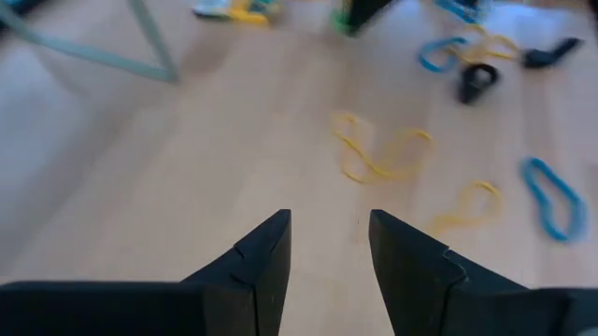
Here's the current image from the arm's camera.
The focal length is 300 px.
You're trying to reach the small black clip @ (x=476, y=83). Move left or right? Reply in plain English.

My answer: right.

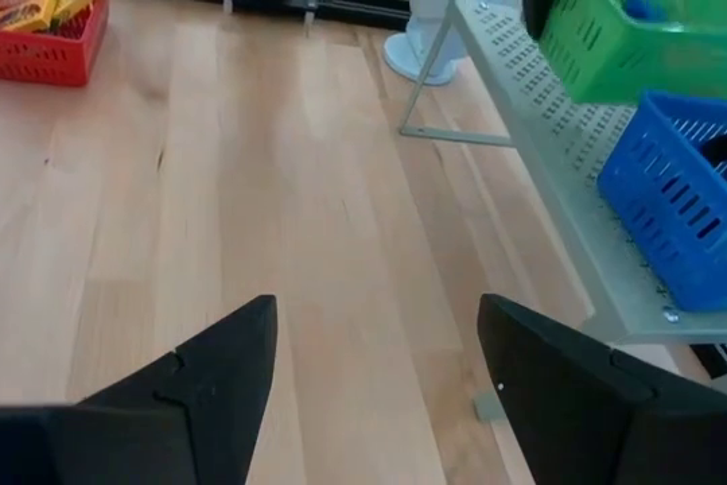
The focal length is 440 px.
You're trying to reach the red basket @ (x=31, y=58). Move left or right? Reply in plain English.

My answer: left.

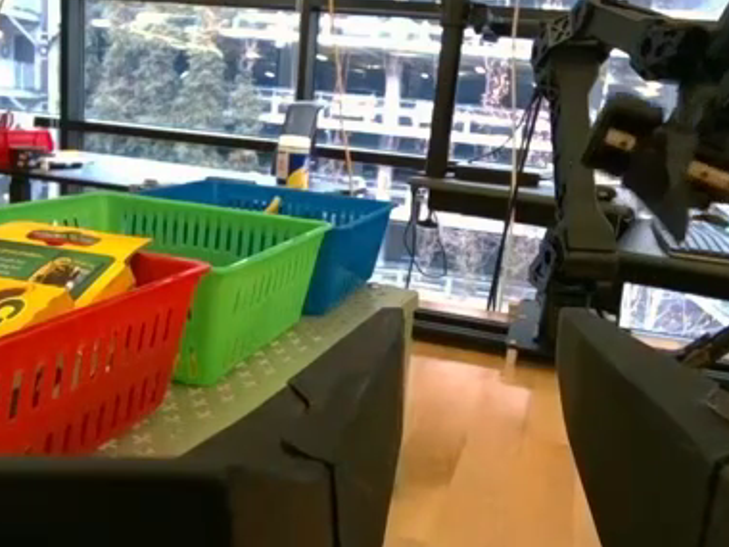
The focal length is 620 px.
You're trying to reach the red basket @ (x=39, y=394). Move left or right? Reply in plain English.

My answer: left.

